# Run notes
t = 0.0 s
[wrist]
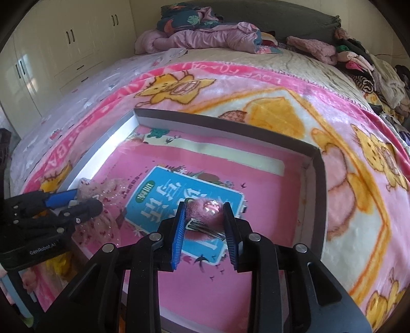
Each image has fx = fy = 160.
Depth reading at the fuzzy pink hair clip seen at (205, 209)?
~115mm

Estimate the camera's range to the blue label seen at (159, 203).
~170mm

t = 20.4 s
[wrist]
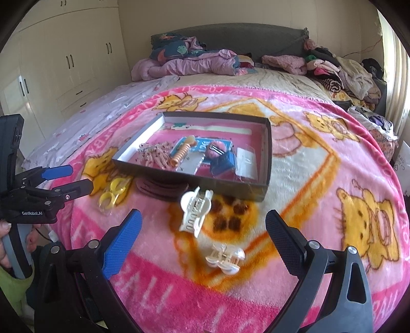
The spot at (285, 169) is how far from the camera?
~277mm

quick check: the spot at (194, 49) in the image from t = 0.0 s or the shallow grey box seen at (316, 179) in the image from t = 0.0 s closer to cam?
the shallow grey box seen at (316, 179) in the image from t = 0.0 s

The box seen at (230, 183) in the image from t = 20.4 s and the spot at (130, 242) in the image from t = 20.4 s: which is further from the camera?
the box seen at (230, 183) in the image from t = 20.4 s

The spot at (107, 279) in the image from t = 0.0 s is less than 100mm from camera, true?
yes

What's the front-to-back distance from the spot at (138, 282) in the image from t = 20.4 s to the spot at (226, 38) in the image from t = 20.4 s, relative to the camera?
~1296mm

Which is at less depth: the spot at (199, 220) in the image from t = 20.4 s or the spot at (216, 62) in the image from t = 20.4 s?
the spot at (199, 220) in the image from t = 20.4 s

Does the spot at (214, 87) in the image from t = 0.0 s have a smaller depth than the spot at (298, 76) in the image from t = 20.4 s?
yes

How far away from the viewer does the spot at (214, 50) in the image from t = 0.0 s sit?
~819mm

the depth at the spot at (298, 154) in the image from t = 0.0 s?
~179mm

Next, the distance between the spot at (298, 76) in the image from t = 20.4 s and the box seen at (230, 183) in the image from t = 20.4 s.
~1504mm

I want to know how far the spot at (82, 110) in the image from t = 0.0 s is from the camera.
~411mm

